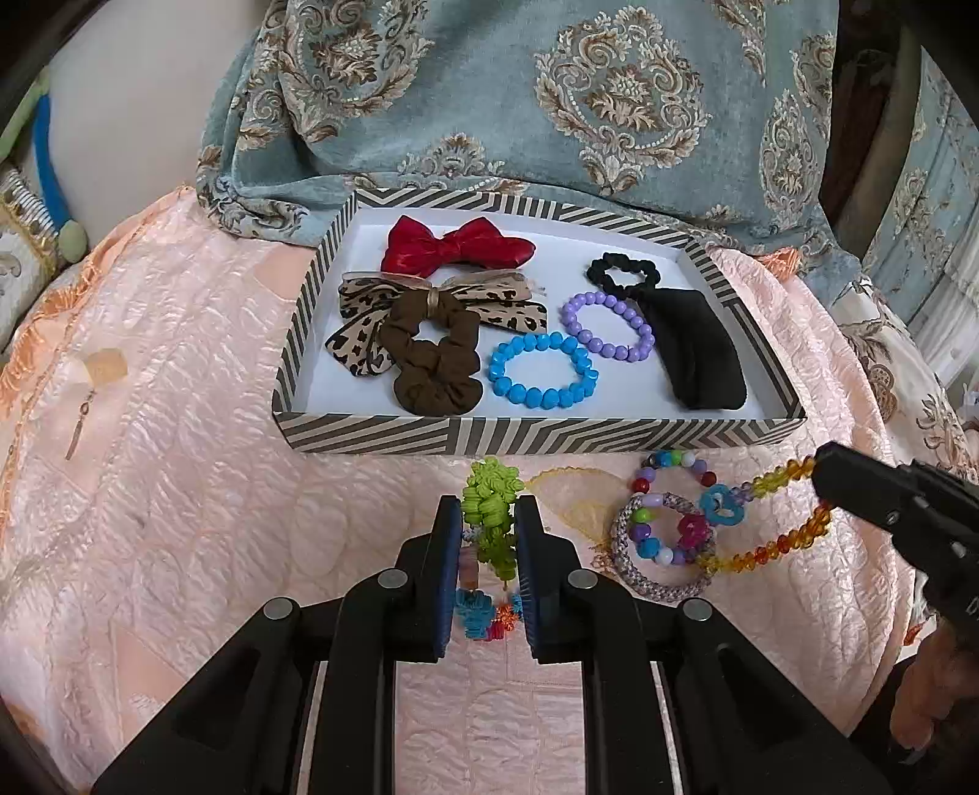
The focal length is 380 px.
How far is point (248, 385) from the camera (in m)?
0.186
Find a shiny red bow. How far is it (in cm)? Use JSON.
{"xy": [459, 245], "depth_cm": 25.3}
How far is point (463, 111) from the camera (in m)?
0.296
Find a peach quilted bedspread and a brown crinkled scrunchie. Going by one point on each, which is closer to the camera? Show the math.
Peach quilted bedspread: pixel (184, 490), depth ≈ 13.7 cm
Brown crinkled scrunchie: pixel (429, 361), depth ≈ 18.9 cm
Compare the depths: 13.7 < 18.9
Answer: peach quilted bedspread
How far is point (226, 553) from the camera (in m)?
0.131
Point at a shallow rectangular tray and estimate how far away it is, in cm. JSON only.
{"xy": [539, 438], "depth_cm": 17.3}
